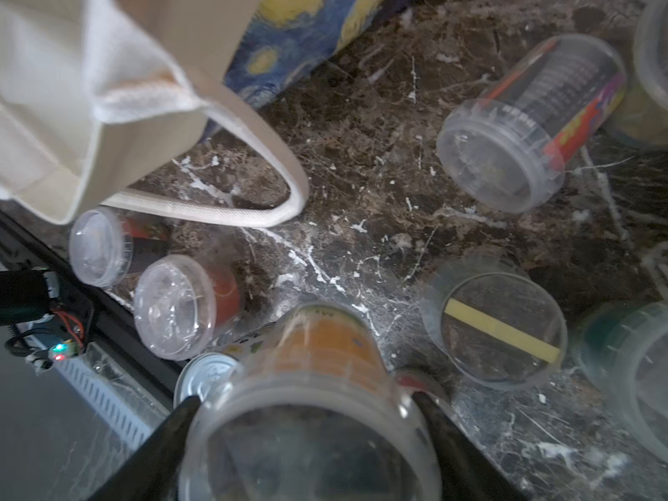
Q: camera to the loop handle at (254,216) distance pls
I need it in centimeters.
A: 25.6 centimeters
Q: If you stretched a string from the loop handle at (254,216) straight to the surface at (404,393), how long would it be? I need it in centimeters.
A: 21.0 centimeters
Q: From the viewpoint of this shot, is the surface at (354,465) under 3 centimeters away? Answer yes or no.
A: no
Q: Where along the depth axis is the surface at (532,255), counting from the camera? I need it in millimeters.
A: 203 millimeters
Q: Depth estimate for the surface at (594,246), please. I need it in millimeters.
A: 194 millimeters
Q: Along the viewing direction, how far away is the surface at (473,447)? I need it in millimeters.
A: 74 millimeters
